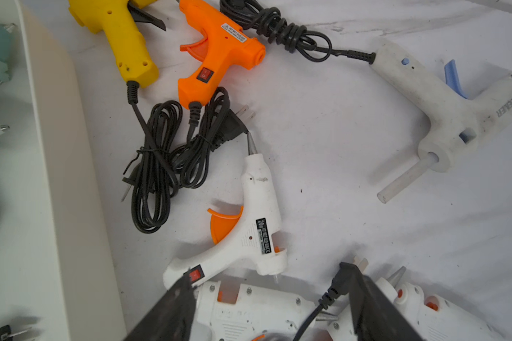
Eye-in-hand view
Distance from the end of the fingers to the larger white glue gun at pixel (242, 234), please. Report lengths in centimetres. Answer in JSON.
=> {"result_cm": 12.9}
